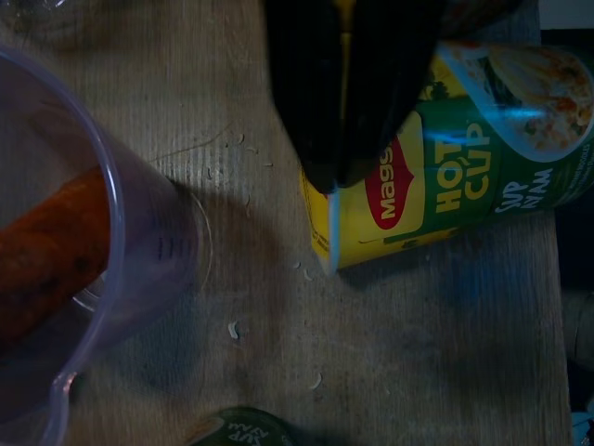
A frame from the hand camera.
<question>How far is the point at (537, 374) from me, looking through this camera?</question>
<answer>186 mm</answer>
<question>Tell me whether the point at (415, 183) is closer to the camera than the point at (210, 36).</question>
<answer>yes</answer>
<question>What's the depth to the point at (457, 330)?</question>
<answer>186 mm</answer>
<question>what is distance of the point at (334, 267) to the camera</question>
<answer>144 mm</answer>
